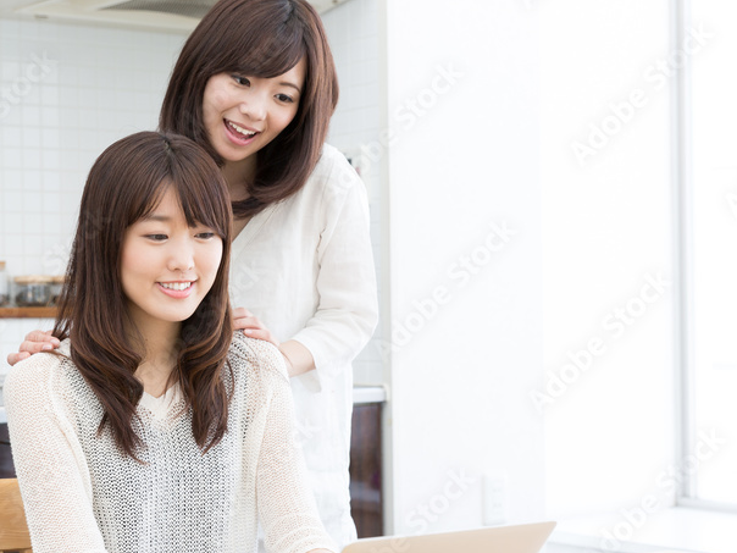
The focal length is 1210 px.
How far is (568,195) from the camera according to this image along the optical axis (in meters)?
3.46

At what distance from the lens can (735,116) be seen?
11.9 ft

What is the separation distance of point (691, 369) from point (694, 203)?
502 millimetres

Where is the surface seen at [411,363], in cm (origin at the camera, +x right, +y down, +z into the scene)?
(10, 21, 292)

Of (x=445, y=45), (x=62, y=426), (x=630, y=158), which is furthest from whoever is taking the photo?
(x=630, y=158)

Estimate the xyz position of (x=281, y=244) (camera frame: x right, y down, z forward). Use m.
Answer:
(-0.13, -0.05, 1.78)

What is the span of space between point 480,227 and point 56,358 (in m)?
1.86

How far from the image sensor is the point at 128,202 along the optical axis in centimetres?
134

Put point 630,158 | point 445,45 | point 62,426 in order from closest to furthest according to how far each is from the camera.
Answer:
point 62,426 < point 445,45 < point 630,158

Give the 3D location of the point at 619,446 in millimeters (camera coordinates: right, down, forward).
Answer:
(738, 501, 3590)

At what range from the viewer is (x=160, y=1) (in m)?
2.99

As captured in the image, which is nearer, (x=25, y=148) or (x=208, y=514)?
(x=208, y=514)

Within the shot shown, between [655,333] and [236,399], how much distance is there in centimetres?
251

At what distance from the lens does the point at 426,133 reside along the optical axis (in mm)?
2972

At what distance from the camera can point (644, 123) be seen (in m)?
3.67

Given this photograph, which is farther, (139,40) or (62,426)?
(139,40)

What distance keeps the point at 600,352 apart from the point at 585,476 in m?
0.36

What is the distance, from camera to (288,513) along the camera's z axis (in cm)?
136

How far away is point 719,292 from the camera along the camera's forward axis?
12.2ft

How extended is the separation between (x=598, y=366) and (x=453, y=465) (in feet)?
2.47

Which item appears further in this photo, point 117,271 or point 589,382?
point 589,382

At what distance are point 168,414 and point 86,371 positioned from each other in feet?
0.36

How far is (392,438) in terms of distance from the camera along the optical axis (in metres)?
2.85
